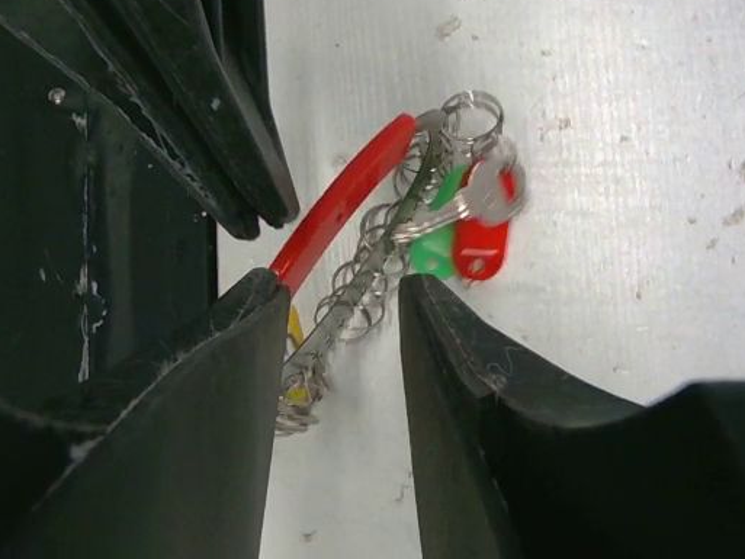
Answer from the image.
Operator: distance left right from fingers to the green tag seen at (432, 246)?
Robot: Right 3.5 cm
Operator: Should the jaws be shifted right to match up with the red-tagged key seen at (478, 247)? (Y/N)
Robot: Y
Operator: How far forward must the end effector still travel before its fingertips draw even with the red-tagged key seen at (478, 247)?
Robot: 6.7 cm
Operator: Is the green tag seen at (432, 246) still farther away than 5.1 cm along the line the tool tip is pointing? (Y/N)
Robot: Y
